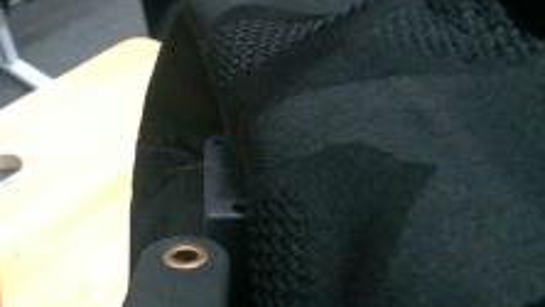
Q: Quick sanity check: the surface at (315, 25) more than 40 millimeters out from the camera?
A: Yes
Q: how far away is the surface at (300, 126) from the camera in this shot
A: Around 77 millimeters
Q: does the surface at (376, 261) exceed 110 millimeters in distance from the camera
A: No
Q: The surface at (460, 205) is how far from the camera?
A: Around 65 millimeters
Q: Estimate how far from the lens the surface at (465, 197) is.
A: Around 65 millimeters
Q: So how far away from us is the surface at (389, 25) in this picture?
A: Around 79 millimeters
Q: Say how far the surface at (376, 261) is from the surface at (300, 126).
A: Around 22 millimeters
